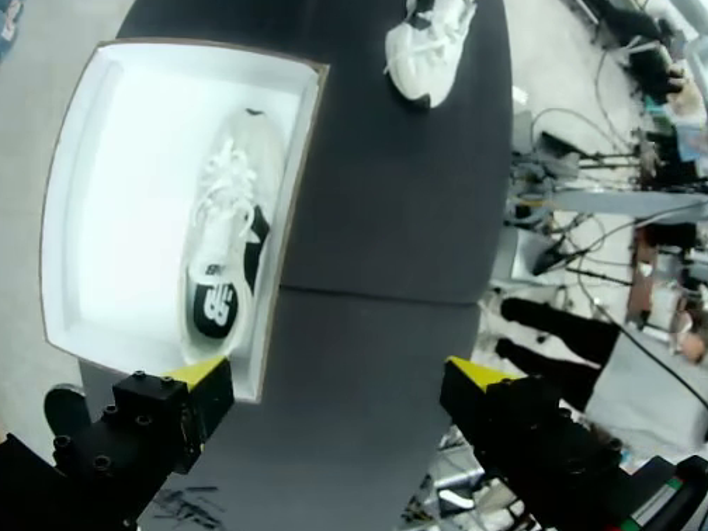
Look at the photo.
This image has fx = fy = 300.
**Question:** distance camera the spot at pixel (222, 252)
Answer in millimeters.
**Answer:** The spot at pixel (222, 252) sits about 277 mm away.

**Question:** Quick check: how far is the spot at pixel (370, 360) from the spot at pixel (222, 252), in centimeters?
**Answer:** My estimate is 28.0 cm.

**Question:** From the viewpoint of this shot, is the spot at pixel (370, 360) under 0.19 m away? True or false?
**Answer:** False

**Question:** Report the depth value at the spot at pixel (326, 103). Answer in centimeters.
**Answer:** I'd estimate 35.9 cm.

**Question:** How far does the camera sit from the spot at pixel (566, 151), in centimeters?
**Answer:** Looks like 103.9 cm.

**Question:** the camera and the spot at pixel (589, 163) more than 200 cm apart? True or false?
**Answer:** False

